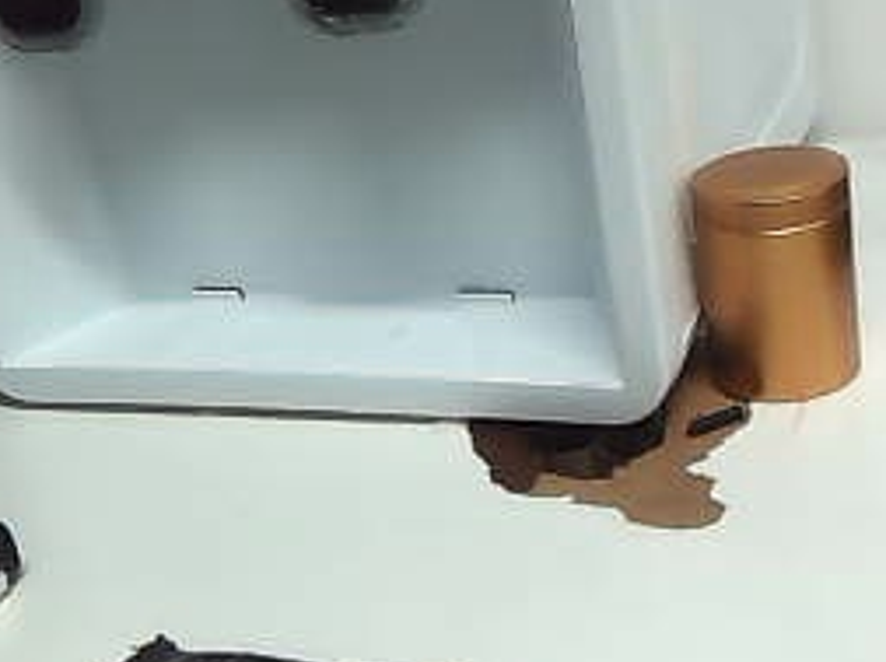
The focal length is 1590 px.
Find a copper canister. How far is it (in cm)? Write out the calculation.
Position in the image: (772, 236)
Edge pixels: (766, 148), (782, 396)
Span in pixels = sqrt((782 - 766)**2 + (396 - 148)**2) = 249 px
Actual span ~ 7.3 cm
Depth = focal length * actual span / span in pixels = 1590 * 7.3 / 249 = 46.6 cm
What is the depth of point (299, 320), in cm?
53.1
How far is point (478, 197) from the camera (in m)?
0.497
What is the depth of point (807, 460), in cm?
44.1
